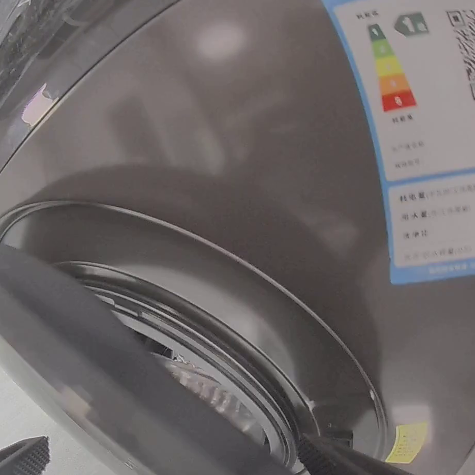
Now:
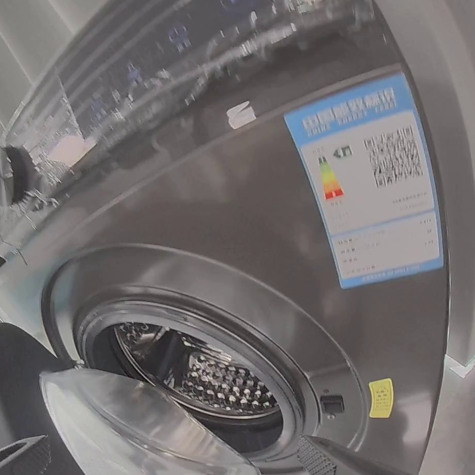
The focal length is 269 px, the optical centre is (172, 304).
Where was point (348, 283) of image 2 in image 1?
[403, 276]
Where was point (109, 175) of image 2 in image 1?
[21, 93]
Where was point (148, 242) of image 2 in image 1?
[77, 194]
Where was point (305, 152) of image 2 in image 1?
[342, 16]
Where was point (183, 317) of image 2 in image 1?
[138, 310]
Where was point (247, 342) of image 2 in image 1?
[229, 354]
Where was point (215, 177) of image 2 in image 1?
[172, 67]
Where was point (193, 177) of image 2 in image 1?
[135, 72]
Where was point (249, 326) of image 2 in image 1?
[231, 331]
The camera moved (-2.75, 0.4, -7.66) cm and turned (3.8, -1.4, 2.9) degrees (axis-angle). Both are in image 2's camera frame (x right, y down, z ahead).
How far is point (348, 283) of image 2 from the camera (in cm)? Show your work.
Same point in image 1: (403, 276)
Lens distortion: too large to triangulate
Estimated depth: about 15.3 cm
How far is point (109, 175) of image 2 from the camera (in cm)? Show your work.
Same point in image 1: (21, 93)
Lens distortion: too large to triangulate
Estimated depth: about 17.9 cm
